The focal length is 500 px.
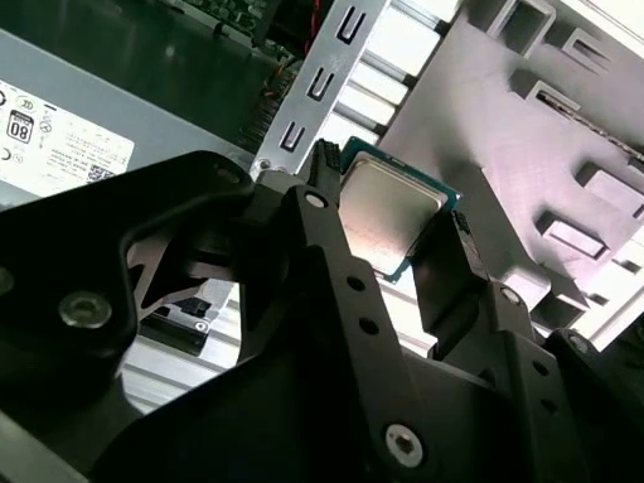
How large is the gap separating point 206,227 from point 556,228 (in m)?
0.339

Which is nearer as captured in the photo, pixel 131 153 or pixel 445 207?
pixel 445 207

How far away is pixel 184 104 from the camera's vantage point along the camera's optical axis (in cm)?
20.9

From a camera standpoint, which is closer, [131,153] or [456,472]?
[456,472]

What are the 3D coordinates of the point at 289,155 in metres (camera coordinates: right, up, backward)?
(-0.012, 0.032, -0.187)

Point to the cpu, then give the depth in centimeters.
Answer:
(388, 223), 14.9 centimeters

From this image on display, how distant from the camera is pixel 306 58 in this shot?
0.168 metres

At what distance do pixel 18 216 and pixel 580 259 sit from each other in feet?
1.357

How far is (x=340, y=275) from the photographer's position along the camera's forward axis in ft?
0.292

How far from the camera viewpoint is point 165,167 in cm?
10.3

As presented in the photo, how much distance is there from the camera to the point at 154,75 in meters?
0.217

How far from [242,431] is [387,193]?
0.094m

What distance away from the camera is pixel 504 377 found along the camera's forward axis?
89 mm

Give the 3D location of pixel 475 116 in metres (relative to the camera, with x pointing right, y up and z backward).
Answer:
(0.108, 0.088, -0.343)

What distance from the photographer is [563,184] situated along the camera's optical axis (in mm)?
366

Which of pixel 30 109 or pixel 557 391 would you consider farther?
pixel 30 109

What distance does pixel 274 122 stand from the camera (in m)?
0.180

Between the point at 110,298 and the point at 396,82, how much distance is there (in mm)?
304
